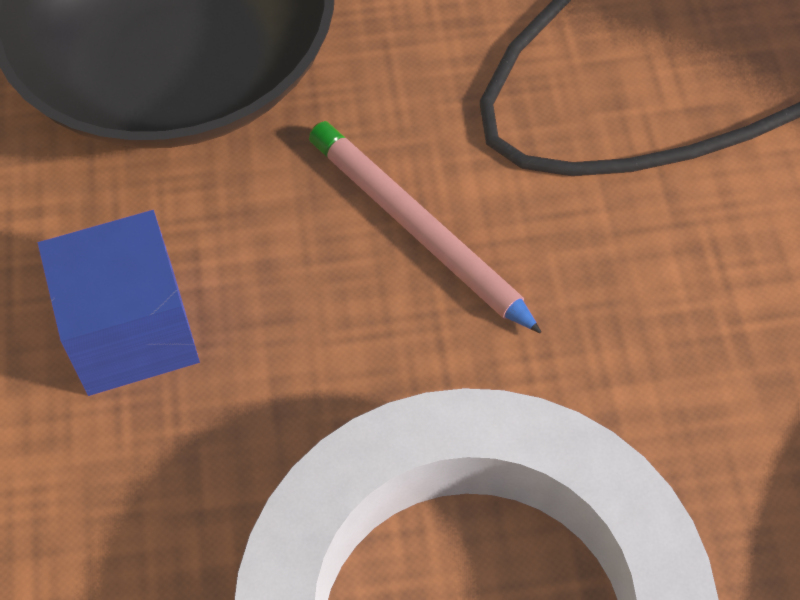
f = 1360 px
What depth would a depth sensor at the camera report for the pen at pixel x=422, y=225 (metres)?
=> 0.39
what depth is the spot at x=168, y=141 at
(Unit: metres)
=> 0.39
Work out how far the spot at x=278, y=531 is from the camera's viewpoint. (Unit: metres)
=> 0.33
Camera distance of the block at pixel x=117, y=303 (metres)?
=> 0.35
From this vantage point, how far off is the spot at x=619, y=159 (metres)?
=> 0.41
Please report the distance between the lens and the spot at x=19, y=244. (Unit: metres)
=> 0.40
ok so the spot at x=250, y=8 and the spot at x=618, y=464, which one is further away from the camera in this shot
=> spot at x=250, y=8
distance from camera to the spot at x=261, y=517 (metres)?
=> 0.33
